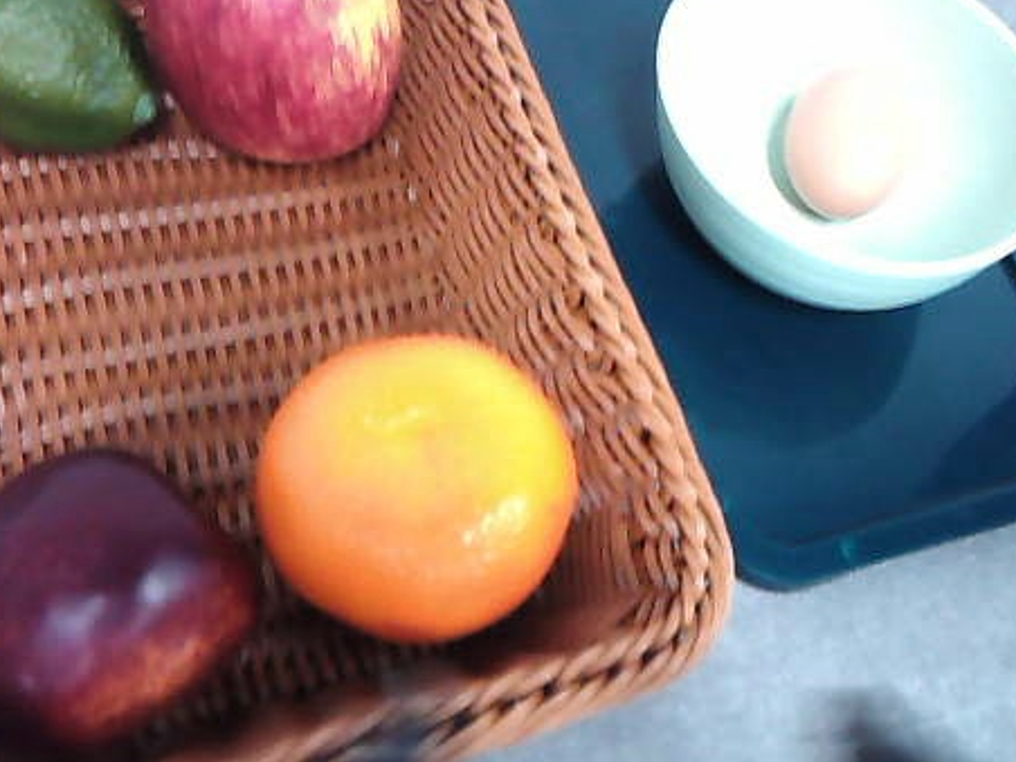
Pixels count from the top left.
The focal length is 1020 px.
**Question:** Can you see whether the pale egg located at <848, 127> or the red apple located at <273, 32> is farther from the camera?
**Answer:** pale egg

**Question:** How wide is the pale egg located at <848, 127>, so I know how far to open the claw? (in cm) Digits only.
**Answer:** 4.3

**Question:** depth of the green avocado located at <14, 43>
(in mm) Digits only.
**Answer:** 270

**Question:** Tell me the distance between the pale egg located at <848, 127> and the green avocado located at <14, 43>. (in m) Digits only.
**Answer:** 0.255

